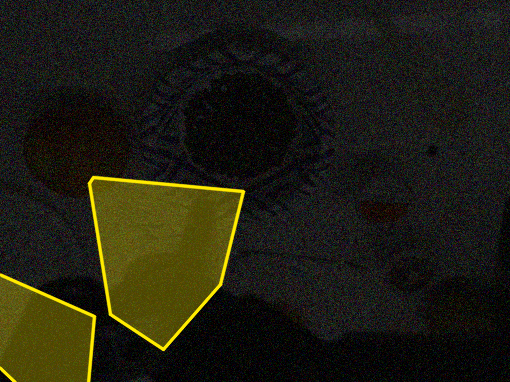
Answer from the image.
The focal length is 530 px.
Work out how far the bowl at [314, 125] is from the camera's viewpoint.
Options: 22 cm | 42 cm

42 cm

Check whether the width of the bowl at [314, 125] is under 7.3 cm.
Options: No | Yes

No

